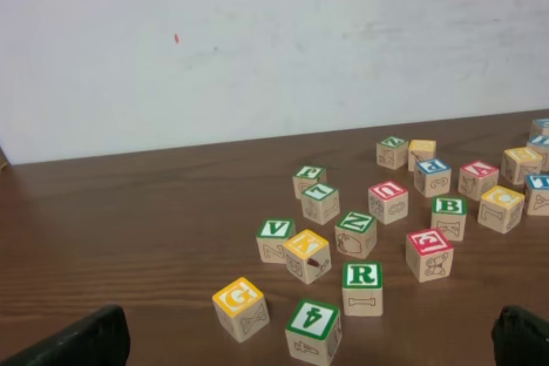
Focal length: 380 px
What is the remaining forward travel for the fingers to reach the yellow block at (505, 197)?
[A] 0.248 m [B] 0.389 m [C] 0.611 m
Answer:
[A]
Would lining up on the yellow block at (505, 197) mean heading right?
[A] No [B] Yes
Answer:
[B]
